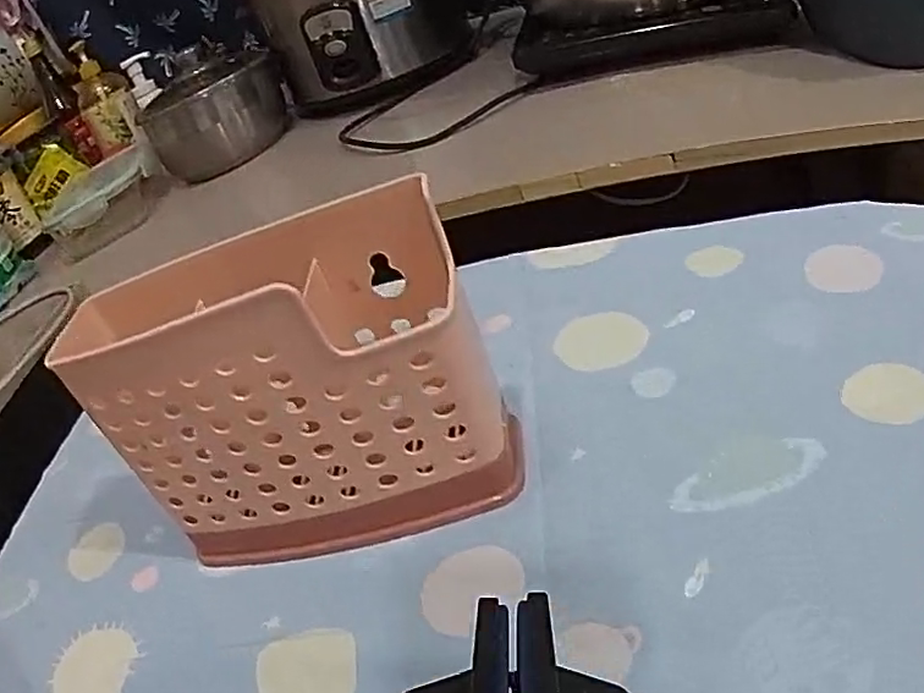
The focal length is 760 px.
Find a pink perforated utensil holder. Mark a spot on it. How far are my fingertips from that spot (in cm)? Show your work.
Where the fingertips would meet: pixel (520, 645), depth ~ 12.9 cm
Pink perforated utensil holder: pixel (290, 399), depth ~ 31.4 cm
Forward = object depth - fingertip depth = 31.4 - 12.9 = 18.5 cm
Right of the fingertips ~ -9.6 cm
Down from the fingertips ~ -5.2 cm
Total distance = sqrt(forward**2 + right**2 + down**2) = sqrt(18.5**2 + (-9.6)**2 + (-5.2)**2) = 21.5 cm
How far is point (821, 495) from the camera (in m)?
0.31
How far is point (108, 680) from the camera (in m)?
0.34
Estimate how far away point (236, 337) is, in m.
0.28
